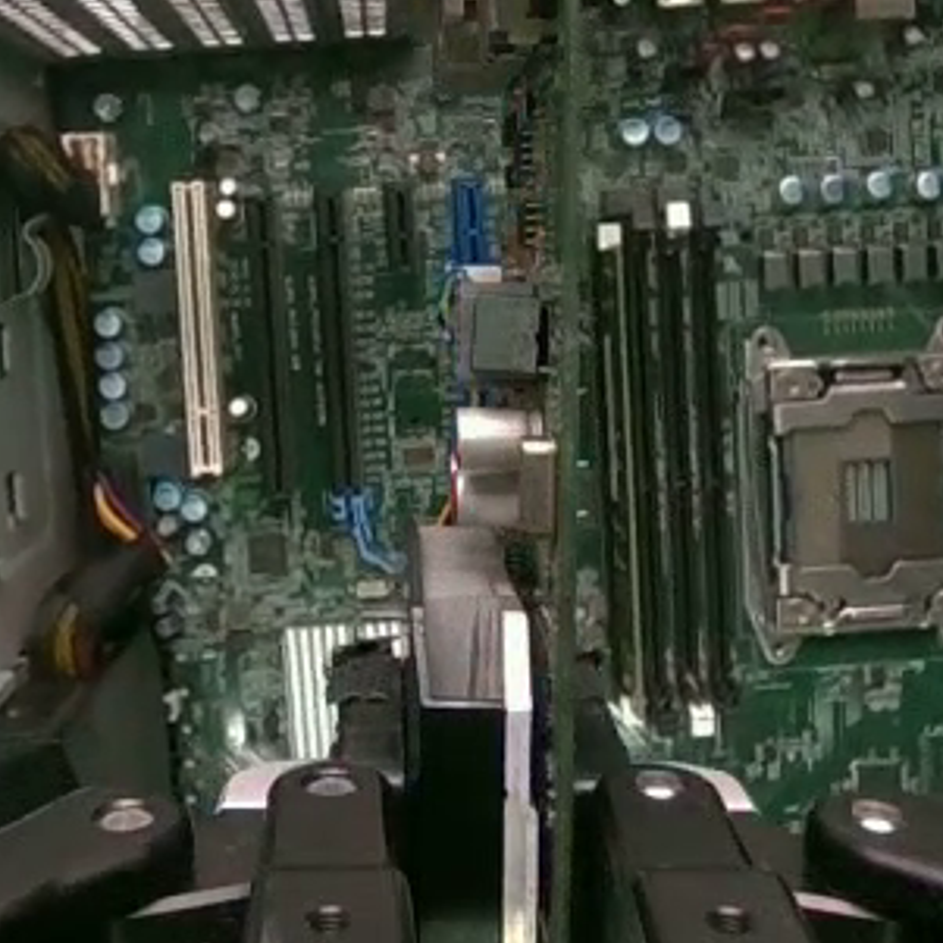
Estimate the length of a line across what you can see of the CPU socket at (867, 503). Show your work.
Physical size ≈ 8.3 cm
Edges: (858, 358), (876, 630)
Size in pixels = √((876 − 858)² + (630 − 358)²) = 273 px
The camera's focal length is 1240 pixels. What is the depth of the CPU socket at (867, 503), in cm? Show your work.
Depth = focal length × physical size / size in pixels = 1240 × 8.3 / 273 = 37.7 cm
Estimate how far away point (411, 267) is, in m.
0.368
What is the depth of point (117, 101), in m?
0.366
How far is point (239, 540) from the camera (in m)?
0.373
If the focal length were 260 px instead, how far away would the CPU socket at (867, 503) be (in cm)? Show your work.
Depth = focal length × physical size / size in pixels = 260 × 8.3 / 273 = 7.9 cm
